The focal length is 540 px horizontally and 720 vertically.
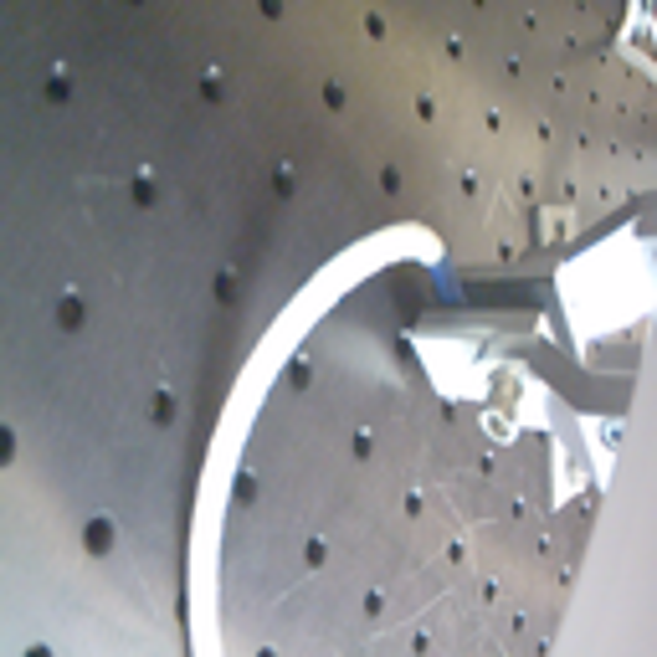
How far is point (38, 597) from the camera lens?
0.295ft

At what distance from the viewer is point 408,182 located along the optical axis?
0.481 ft

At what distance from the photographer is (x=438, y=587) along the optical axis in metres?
0.15

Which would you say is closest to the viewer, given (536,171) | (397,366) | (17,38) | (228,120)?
(17,38)

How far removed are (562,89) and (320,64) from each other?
0.12 meters

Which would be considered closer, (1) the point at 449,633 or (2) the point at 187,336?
(2) the point at 187,336

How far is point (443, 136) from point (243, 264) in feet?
0.24

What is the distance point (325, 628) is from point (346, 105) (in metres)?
0.10

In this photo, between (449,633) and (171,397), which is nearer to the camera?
(171,397)

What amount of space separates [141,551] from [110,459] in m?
0.02

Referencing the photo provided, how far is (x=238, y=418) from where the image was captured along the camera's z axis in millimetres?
105

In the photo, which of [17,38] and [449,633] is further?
[449,633]

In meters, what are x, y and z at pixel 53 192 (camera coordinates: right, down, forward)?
(-0.052, -0.019, 0.094)

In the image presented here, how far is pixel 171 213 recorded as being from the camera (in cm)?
10.8

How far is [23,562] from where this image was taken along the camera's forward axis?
3.49 inches

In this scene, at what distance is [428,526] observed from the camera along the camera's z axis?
15.0 cm

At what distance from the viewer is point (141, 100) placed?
0.341ft

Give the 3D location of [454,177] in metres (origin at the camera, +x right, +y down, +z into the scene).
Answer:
(0.040, -0.034, 0.158)

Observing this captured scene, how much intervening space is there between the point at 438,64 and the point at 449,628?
0.431ft

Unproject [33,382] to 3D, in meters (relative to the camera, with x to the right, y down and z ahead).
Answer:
(-0.054, 0.008, 0.091)

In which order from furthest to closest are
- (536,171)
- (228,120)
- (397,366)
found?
(536,171) → (397,366) → (228,120)

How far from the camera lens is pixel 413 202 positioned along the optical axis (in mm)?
147
